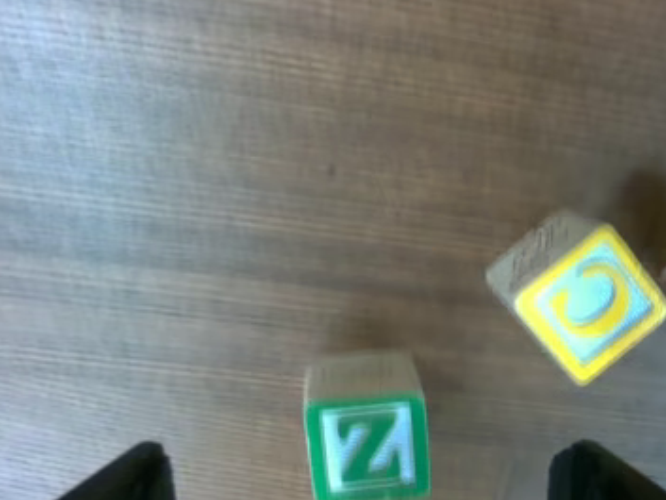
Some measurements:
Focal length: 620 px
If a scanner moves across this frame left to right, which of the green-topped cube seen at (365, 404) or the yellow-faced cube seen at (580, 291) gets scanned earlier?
The green-topped cube

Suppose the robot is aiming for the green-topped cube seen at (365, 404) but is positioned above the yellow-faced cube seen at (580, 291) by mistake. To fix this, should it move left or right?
Left

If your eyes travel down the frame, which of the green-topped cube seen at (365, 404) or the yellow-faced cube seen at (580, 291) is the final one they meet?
The green-topped cube

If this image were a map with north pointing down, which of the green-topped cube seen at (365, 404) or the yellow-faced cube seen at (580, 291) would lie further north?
The green-topped cube

